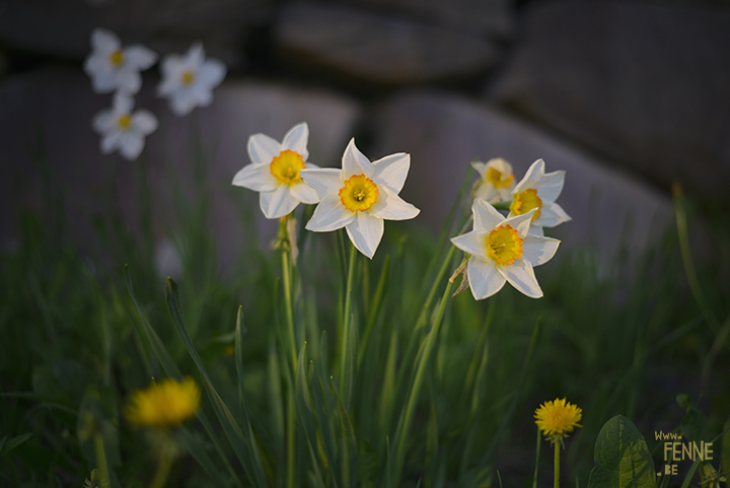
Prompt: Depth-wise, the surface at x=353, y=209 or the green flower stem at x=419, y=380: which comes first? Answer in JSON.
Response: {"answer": "surface at x=353, y=209"}

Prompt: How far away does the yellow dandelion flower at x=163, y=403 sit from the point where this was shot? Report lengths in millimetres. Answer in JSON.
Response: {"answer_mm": 217}

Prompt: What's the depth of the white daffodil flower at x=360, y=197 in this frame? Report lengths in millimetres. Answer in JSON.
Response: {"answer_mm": 318}

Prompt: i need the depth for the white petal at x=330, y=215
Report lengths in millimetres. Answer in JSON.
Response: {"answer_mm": 309}

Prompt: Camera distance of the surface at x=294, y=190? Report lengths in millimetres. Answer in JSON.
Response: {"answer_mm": 334}

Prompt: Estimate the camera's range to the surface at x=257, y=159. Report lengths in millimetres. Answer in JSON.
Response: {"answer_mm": 363}

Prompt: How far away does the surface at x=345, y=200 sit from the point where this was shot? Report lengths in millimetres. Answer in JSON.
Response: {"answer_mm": 313}

